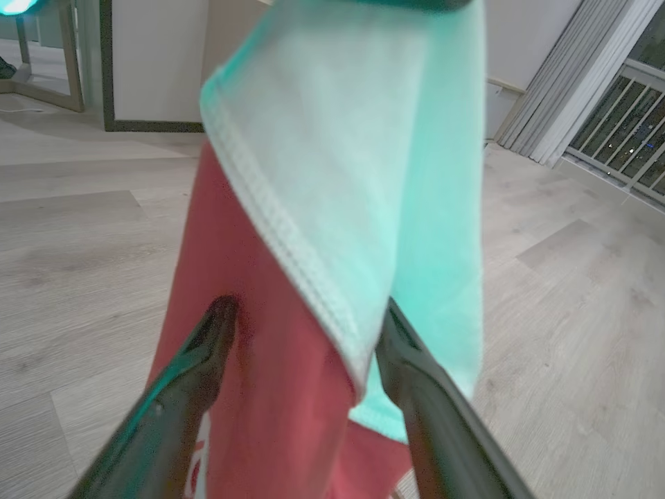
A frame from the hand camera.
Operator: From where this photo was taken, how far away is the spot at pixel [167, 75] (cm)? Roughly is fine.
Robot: Approx. 126 cm
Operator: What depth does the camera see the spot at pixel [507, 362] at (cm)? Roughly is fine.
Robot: Approx. 96 cm
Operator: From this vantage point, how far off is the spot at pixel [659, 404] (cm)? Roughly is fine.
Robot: Approx. 107 cm
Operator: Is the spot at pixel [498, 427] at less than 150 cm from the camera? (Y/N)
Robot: Y
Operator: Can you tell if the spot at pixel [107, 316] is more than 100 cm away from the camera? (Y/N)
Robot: N
